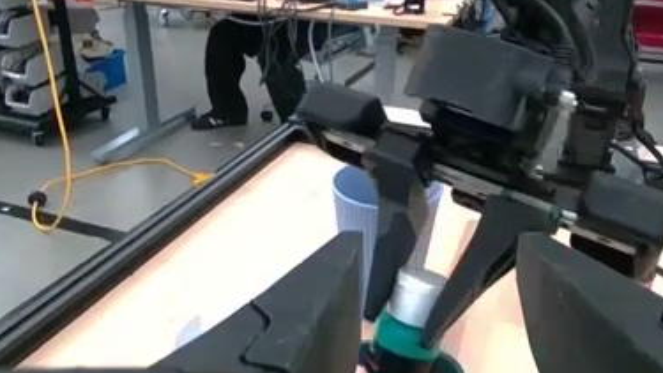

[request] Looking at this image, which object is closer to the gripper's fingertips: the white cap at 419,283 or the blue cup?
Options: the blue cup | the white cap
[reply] the white cap
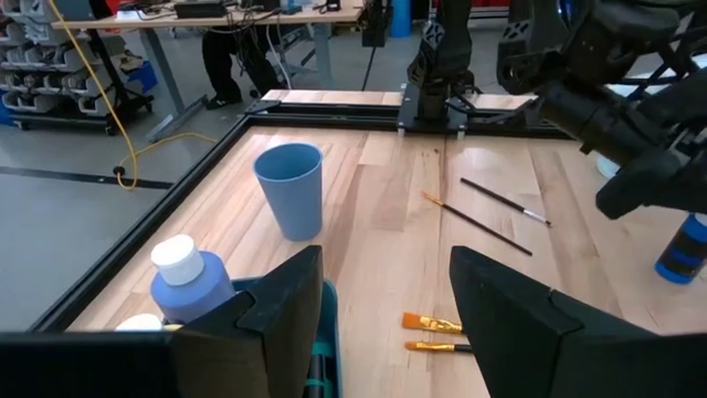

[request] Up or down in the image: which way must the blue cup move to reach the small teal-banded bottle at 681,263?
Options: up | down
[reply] down
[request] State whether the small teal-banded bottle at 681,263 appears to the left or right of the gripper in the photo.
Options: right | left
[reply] right
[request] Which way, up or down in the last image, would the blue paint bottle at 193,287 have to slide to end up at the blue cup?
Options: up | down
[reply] up
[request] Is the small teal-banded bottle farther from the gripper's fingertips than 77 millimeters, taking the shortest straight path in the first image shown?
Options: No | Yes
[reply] Yes
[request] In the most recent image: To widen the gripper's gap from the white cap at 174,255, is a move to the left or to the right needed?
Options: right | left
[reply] right
